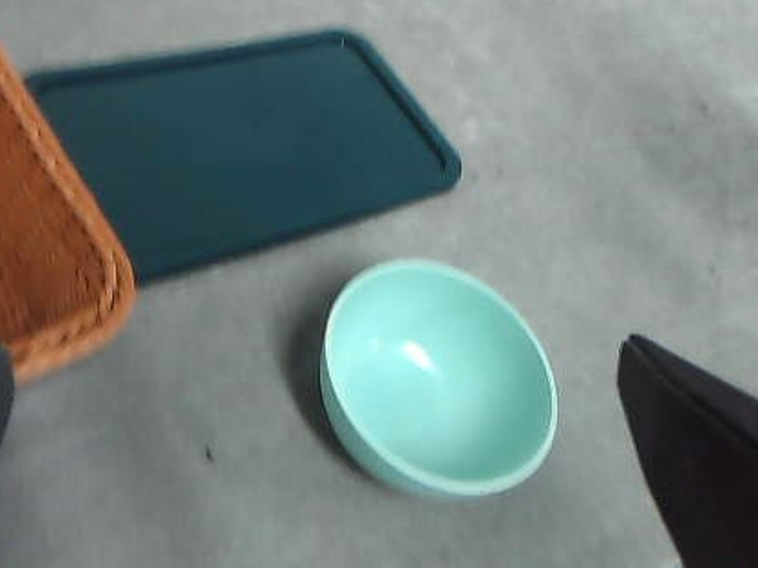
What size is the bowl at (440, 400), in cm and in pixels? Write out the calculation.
True size ≈ 11.9 cm
Edges: (438, 265), (438, 496)
Size in pixels = 496 - 265 = 231 px
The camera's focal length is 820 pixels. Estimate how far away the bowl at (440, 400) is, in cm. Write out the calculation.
Distance = focal length × true size / size in pixels = 820 × 11.9 / 231 = 42.2 cm
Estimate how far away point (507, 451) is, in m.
0.409
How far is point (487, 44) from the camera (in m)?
0.698
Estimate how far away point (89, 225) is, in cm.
38.1
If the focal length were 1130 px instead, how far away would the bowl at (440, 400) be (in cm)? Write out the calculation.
Distance = focal length × true size / size in pixels = 1130 × 11.9 / 231 = 58.2 cm
